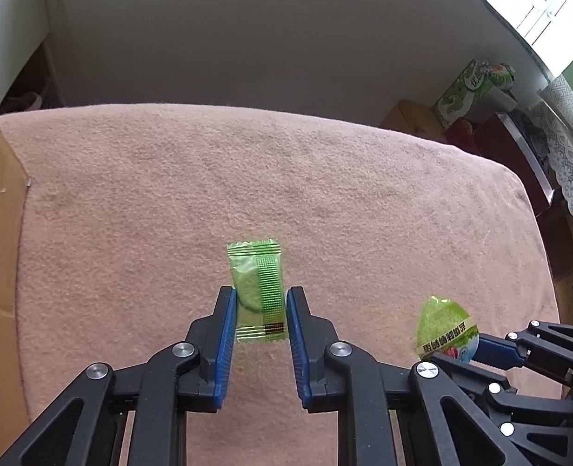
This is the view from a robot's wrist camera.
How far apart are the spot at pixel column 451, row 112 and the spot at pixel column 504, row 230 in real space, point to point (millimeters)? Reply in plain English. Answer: Straight line: 649mm.
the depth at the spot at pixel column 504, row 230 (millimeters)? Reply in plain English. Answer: 275mm.
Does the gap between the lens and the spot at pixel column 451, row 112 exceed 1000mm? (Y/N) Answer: N
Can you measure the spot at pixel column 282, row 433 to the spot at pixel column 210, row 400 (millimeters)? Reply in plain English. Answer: 97mm or so.
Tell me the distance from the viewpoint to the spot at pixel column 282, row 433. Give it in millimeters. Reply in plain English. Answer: It's roughly 133mm from the lens.
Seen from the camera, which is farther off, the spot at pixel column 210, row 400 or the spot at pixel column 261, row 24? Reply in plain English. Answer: I'd go with the spot at pixel column 261, row 24.
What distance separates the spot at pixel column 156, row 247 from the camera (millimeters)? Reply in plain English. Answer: Maybe 152mm.
